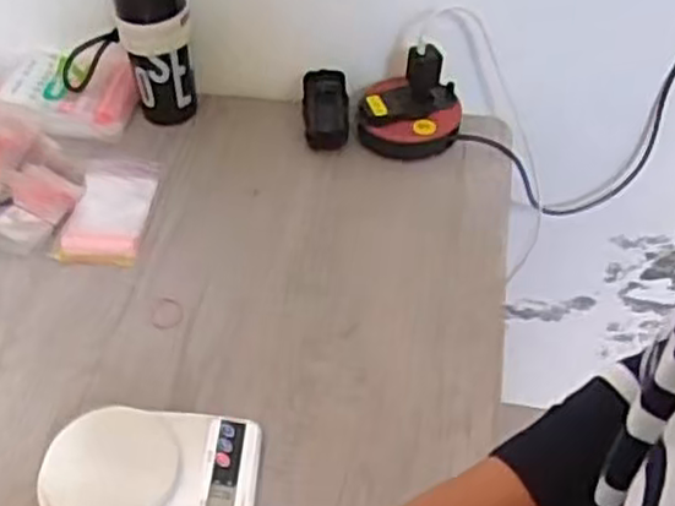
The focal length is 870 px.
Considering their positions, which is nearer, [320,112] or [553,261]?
[320,112]

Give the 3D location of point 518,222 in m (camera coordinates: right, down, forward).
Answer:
(0.250, -0.041, 1.228)

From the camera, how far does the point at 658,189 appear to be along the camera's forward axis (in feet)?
3.74

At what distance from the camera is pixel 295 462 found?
2.449 feet

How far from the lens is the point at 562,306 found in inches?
53.36

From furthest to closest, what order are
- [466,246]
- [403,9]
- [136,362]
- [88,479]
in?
[403,9] > [466,246] > [136,362] > [88,479]

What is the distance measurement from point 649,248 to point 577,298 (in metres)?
0.14

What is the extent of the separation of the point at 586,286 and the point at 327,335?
590 millimetres

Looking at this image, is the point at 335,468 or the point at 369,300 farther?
the point at 369,300

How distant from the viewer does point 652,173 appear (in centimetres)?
112.1

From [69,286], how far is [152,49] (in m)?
0.28

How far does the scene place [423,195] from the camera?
3.249 feet

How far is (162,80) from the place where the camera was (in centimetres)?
101.5

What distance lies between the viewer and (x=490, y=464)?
0.47 m

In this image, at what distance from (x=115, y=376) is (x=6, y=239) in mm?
217

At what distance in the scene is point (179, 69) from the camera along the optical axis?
39.56 inches

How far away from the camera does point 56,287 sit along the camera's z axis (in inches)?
34.99

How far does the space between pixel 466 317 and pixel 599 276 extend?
0.48 metres

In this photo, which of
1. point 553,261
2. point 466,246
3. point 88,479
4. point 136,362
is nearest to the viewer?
point 88,479

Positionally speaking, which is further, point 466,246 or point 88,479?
point 466,246

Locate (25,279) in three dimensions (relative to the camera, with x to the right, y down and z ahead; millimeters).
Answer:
(-326, 28, 892)

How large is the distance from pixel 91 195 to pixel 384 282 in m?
0.34

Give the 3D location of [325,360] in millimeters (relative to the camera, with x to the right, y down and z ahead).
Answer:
(-12, 103, 829)
